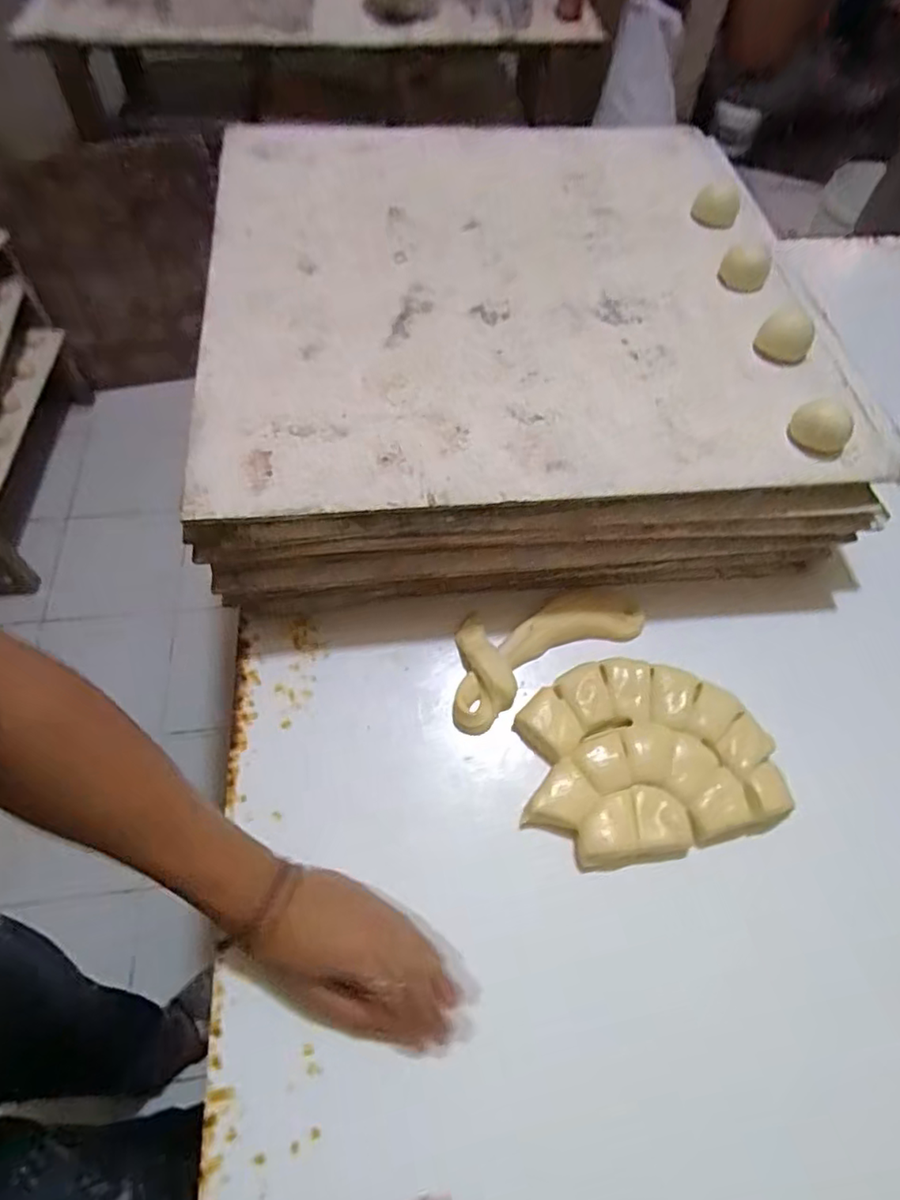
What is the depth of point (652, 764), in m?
0.509
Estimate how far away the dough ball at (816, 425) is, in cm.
52.2
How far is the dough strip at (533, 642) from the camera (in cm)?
57.7
